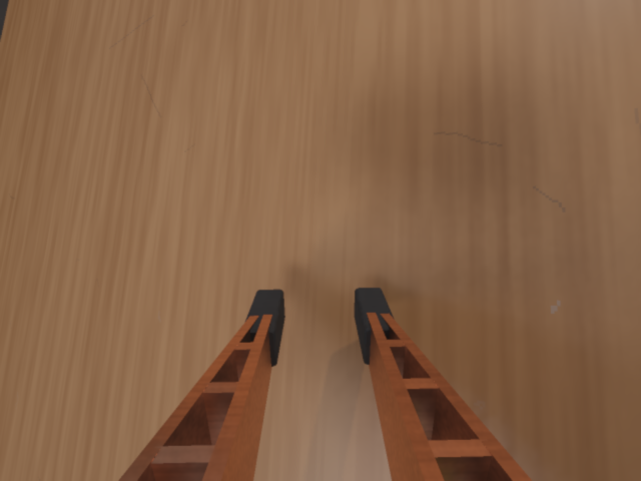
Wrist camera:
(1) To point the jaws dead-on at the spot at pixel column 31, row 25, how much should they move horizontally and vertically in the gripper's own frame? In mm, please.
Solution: left: 229 millimeters; up: 135 millimeters
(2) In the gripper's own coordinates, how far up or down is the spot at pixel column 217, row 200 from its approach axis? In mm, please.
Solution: up: 23 millimeters
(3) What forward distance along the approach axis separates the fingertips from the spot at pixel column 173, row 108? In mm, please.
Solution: approx. 91 millimeters
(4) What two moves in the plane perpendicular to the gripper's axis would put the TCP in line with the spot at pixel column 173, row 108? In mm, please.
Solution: left: 77 millimeters; up: 65 millimeters
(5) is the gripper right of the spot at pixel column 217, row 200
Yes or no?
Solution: yes
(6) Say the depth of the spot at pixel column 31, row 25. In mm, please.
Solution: approx. 245 millimeters
